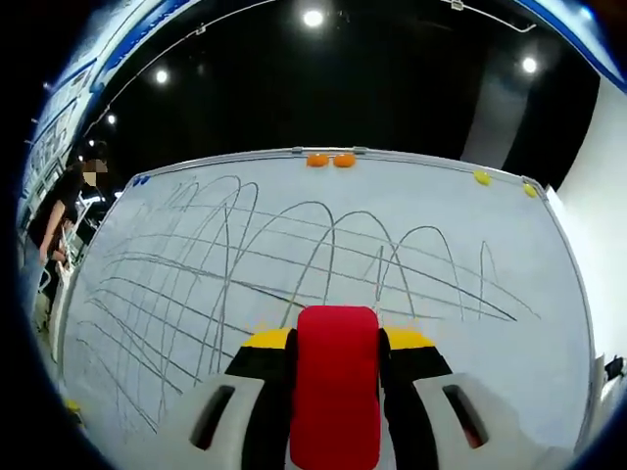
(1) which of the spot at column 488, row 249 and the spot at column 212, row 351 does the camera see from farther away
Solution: The spot at column 488, row 249.
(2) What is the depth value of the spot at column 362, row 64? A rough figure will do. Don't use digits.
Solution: Ninety centimetres.
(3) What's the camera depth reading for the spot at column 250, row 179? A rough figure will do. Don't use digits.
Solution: Twenty-six centimetres.
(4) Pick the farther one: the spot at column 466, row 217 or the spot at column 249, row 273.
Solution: The spot at column 466, row 217.
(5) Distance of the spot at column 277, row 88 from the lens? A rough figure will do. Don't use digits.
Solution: One hundred centimetres.
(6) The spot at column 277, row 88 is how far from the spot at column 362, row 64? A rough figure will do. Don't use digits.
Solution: Fifty-four centimetres.
